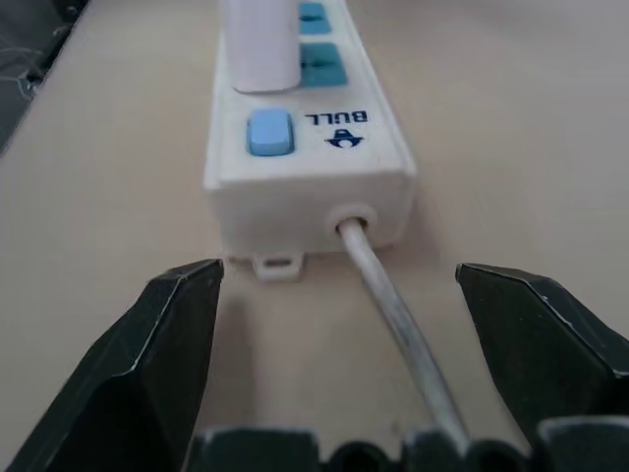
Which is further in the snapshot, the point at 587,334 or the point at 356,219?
the point at 356,219

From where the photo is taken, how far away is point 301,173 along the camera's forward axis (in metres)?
0.10

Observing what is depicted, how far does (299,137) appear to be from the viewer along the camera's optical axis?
104 millimetres

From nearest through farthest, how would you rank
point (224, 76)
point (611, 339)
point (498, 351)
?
point (611, 339), point (498, 351), point (224, 76)

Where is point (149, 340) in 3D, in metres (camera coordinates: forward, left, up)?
(0.061, 0.025, -0.017)

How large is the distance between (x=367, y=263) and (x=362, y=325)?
0.02m

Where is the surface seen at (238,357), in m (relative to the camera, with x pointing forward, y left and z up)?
(0.101, 0.018, -0.032)

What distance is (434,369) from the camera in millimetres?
88

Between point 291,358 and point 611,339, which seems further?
point 291,358

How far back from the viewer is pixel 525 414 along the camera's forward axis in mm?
75

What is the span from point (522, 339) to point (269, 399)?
0.06 meters

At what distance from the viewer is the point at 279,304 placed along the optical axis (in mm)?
112

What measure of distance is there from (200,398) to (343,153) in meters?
0.07

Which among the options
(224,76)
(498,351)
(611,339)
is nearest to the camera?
(611,339)

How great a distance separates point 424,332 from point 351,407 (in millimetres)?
27

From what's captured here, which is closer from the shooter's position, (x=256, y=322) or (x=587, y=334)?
(x=587, y=334)

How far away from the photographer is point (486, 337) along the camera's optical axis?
88 millimetres

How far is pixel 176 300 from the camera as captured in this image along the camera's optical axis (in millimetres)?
70

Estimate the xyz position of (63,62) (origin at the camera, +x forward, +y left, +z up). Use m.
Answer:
(0.201, 0.129, 0.091)

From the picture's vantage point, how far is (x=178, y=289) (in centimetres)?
7.3

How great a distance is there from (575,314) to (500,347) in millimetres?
21

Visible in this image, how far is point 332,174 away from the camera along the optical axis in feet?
0.31

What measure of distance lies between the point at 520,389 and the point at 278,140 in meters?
0.08
